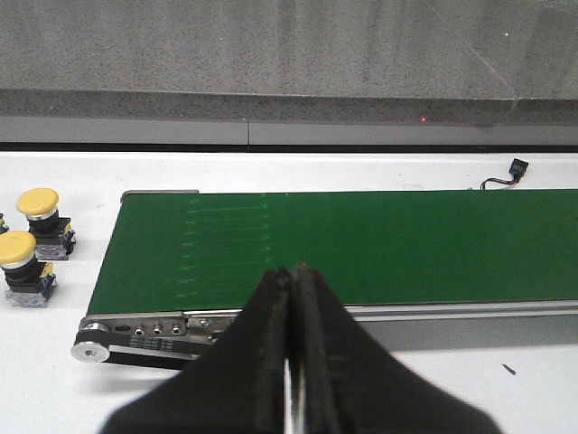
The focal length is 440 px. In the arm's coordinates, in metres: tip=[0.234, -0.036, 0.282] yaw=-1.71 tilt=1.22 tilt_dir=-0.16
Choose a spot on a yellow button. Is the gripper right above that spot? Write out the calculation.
Yellow button: at (39, 201)
Where the gripper would land: below the image
Offset right in the image ≈ -0.226 m
Offset up in the image ≈ 0.265 m
Image right, in the arm's axes = (cos(yaw), sin(yaw)) = (cos(-1.71), sin(-1.71)) = (-0.139, -0.990)
Image up, in the arm's axes = (-sin(yaw), cos(yaw)) = (0.990, -0.139)
Move = offset right × image right + offset up × image up = -0.226 × (-0.139, -0.990) + 0.265 × (0.990, -0.139) = (0.294, 0.187) m
New position = tip + move = (0.234, -0.036) + (0.294, 0.187) = (0.528, 0.151) m
Length of the move = √(0.294² + 0.187²) = 0.348 m
Lined up (within 0.02 m)? 0.348 ≥ 0.02, so no
